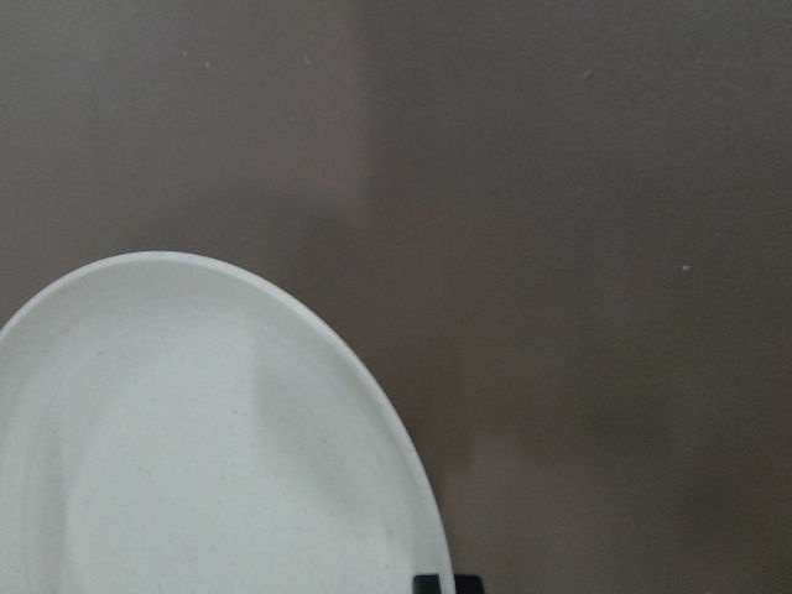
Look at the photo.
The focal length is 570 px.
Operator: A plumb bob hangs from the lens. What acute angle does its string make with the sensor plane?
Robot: approximately 67°
